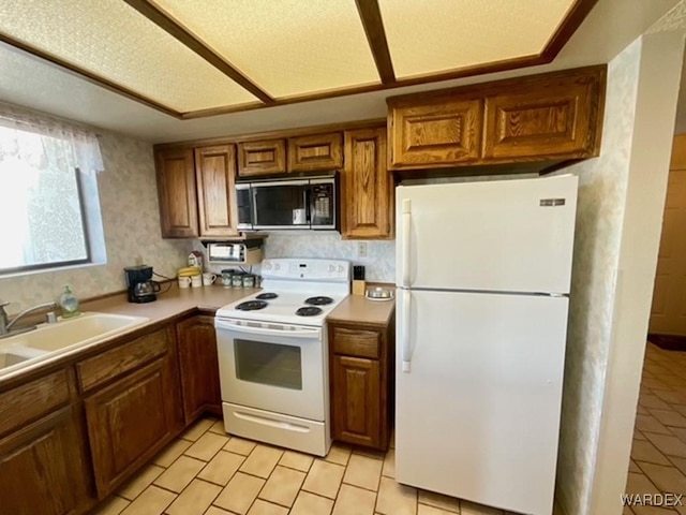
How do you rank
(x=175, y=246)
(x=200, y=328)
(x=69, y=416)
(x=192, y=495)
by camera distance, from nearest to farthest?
(x=69, y=416)
(x=192, y=495)
(x=200, y=328)
(x=175, y=246)

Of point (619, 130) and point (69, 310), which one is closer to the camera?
point (619, 130)

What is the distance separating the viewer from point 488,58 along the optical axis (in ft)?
4.33

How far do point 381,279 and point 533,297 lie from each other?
46.2 inches

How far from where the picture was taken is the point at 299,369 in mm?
1953

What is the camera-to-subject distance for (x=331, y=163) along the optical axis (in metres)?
2.10

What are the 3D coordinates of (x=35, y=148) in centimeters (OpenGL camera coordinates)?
(-179, 63, -178)

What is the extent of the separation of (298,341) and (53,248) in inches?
69.1

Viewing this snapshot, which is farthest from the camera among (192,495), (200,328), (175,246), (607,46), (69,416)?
(175,246)

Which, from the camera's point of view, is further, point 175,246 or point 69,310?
point 175,246

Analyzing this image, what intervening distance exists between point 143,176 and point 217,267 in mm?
955

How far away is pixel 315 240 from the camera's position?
2523 mm

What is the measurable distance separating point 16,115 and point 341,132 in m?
1.84

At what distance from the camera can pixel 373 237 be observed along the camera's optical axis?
6.84ft

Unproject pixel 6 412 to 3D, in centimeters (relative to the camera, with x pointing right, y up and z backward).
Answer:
(-135, -62, -122)

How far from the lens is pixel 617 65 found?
1295 millimetres

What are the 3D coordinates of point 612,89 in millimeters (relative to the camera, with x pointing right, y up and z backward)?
(1180, 735, -1336)

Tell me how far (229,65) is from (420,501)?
2.37 metres

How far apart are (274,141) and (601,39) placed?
1.81 meters

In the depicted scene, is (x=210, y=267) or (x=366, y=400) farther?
(x=210, y=267)

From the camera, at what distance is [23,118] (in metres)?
1.72

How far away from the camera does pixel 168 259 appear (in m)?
2.72

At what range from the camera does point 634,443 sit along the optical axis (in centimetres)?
203
